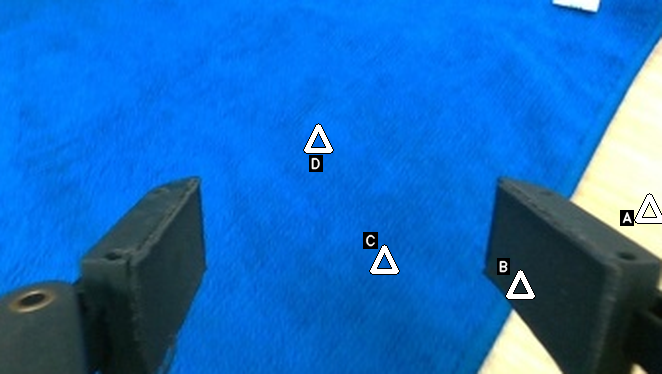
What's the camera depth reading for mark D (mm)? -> 168
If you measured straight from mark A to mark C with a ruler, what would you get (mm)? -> 102
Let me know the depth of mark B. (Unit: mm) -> 89
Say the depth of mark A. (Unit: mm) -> 161
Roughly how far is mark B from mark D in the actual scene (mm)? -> 98
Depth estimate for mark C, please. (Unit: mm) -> 144
